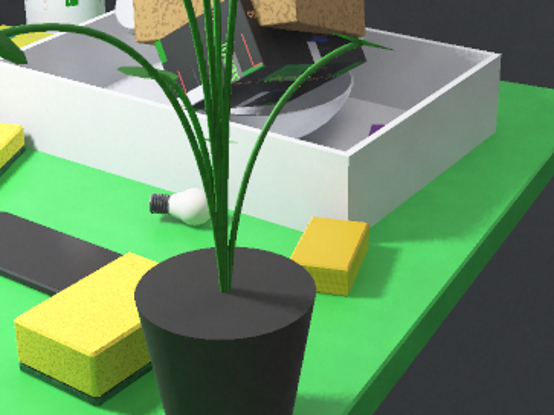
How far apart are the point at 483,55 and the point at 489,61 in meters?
0.021

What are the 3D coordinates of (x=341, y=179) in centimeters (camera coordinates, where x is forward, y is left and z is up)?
(96.7, -4.8, 2.1)

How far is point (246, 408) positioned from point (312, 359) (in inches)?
4.99

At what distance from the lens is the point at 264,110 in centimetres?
121.3

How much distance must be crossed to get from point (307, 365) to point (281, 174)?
20.3 centimetres

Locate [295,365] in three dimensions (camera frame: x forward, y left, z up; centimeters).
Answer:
(73.9, -1.0, -9.1)

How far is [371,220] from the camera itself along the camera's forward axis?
1.013m

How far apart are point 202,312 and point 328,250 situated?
226 millimetres

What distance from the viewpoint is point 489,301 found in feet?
7.163

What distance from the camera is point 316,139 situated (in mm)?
1161

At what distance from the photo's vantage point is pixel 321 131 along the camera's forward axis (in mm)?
1176

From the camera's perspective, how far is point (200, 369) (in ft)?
2.339

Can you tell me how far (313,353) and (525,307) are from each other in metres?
1.368

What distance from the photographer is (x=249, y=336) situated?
2.297 feet

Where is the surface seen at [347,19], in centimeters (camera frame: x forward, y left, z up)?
(111.8, -6.1, 16.4)

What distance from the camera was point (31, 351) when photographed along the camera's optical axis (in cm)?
82.4

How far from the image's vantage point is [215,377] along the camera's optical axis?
0.714m
